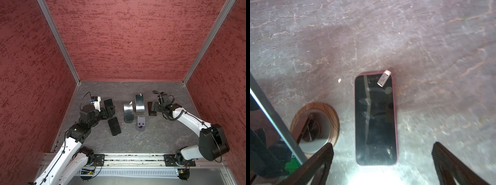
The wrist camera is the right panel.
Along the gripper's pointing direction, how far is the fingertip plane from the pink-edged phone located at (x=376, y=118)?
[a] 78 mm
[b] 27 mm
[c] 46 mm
[a]
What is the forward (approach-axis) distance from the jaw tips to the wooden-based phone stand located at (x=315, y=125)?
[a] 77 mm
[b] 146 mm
[a]
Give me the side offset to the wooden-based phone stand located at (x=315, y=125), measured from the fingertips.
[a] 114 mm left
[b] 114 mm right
[a]
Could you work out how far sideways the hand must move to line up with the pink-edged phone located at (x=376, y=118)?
7 mm left
